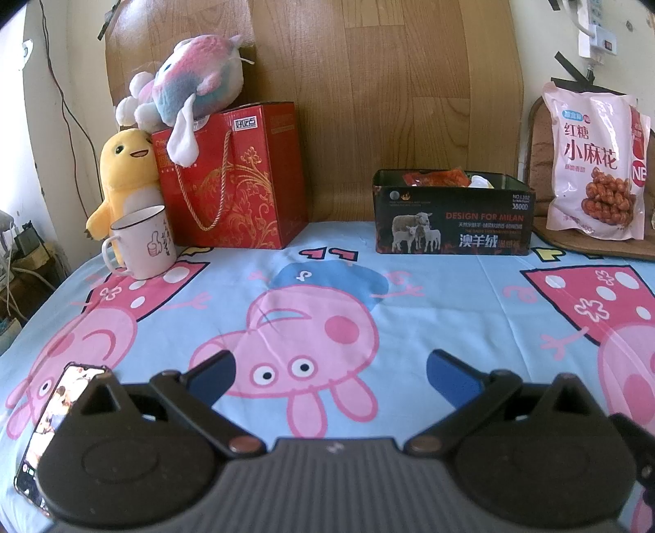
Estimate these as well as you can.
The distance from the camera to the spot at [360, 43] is 34.4 centimetres.
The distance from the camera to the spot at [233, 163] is 36.0 centimetres.
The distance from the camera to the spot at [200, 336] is 26.4 centimetres.
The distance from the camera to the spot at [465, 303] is 26.7 centimetres.
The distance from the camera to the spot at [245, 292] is 31.9 centimetres.
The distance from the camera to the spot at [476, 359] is 20.9 centimetres.
